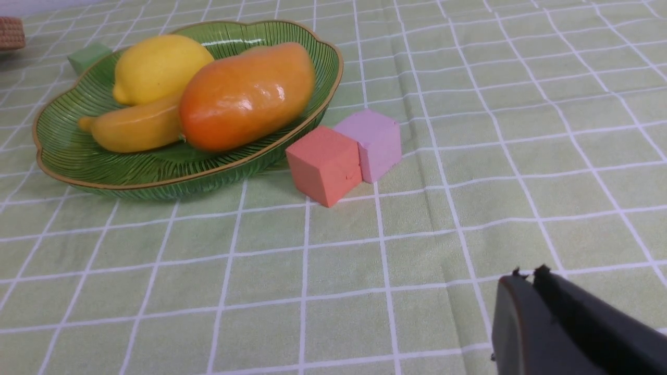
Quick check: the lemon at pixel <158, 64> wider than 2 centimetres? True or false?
true
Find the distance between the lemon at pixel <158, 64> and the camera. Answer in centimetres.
37 centimetres
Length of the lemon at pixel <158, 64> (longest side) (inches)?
3 inches
